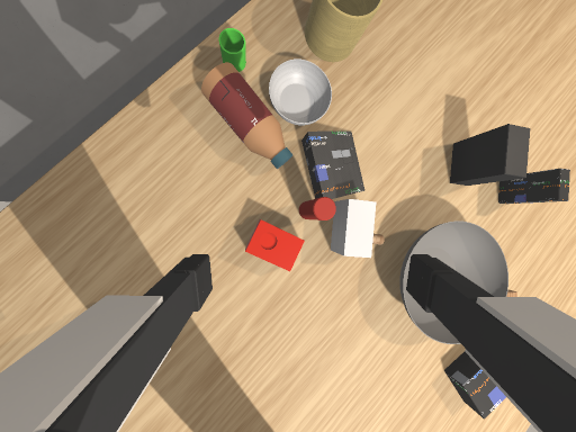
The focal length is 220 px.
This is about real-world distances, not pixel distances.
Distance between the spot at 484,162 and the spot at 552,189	110 millimeters
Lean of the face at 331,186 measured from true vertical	66°
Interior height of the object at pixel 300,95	26 millimeters
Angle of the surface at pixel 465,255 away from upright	55°
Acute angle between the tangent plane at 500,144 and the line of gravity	0°
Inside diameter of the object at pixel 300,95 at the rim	89 millimeters
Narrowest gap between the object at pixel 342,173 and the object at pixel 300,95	14 millimeters
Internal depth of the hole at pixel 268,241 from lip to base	3 millimeters
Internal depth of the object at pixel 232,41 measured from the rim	34 millimeters
